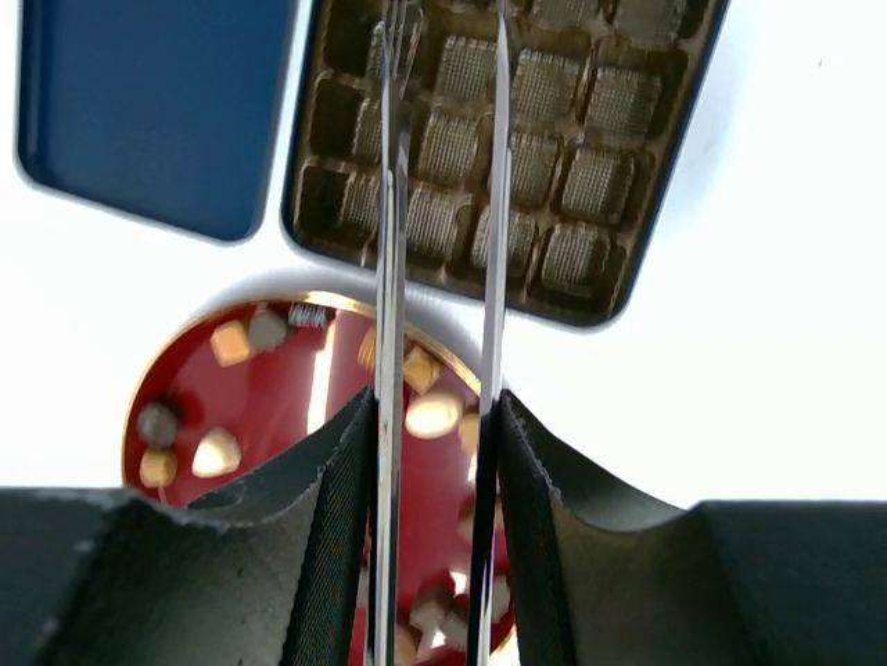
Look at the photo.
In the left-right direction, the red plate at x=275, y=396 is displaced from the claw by 11.4 cm to the left.
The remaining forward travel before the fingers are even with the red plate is 12.2 cm.
